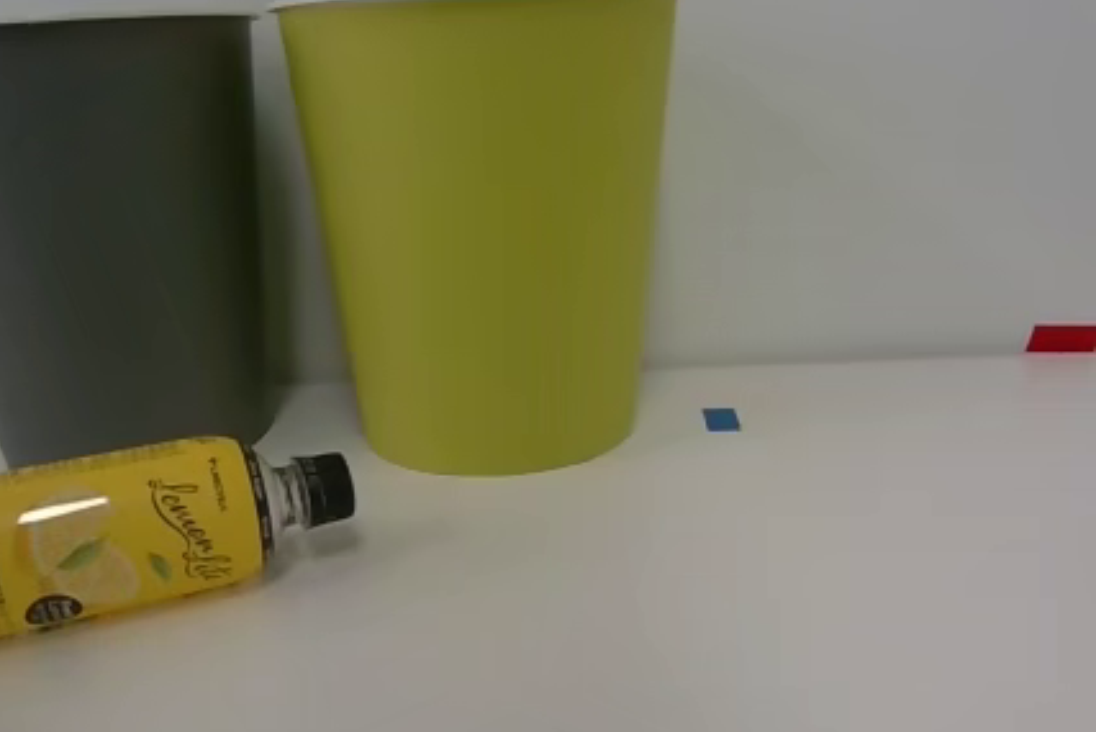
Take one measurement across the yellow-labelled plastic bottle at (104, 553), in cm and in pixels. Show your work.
Real size ~ 6.1 cm
Edge pixels: (88, 459), (115, 611)
Apparent size = sqrt((115 - 88)**2 + (611 - 459)**2) = 154 px
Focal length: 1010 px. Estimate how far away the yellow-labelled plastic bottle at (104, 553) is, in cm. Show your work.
Distance from the camera = focal length * real size / apparent size = 1010 * 6.1 / 154 = 40.0 cm
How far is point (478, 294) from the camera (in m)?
0.487
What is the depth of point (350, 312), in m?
0.537
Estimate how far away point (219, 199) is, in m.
0.522
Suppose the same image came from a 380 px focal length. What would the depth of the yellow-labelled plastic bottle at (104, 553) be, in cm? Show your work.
Distance from the camera = focal length * real size / apparent size = 380 * 6.1 / 154 = 15.1 cm
